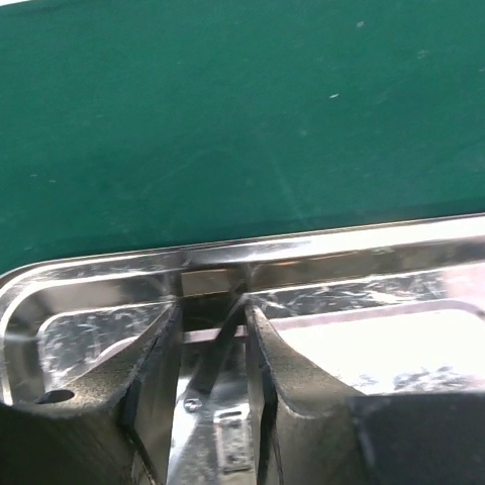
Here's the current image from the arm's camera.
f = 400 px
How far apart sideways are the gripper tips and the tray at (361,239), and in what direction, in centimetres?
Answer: 6 centimetres right
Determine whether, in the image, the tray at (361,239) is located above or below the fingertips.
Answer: above
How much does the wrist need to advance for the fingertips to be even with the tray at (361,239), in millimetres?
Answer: 21 millimetres
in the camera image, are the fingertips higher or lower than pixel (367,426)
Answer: higher
